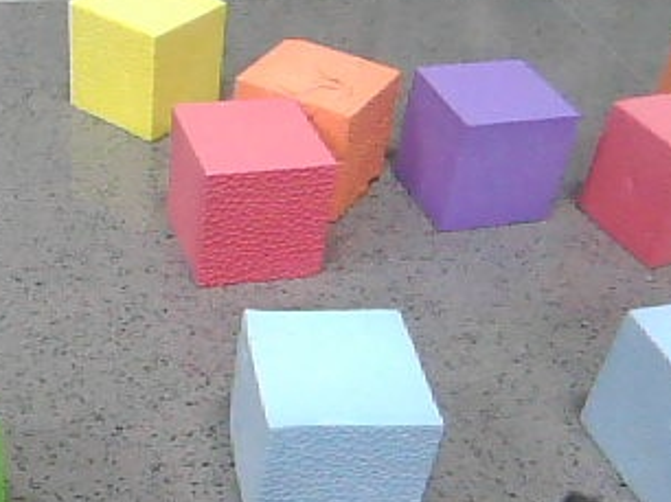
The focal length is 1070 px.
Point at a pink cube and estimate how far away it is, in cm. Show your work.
Position in the image: (253, 172)
Endpoints: (252, 101), (252, 281)
Span in the image = 281 - 101 = 180 px
True span: about 8.2 cm
Depth = focal length * true span / span in the image = 1070 * 8.2 / 180 = 48.7 cm
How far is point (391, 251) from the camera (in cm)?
52.4
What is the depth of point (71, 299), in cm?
47.9
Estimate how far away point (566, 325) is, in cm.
49.0
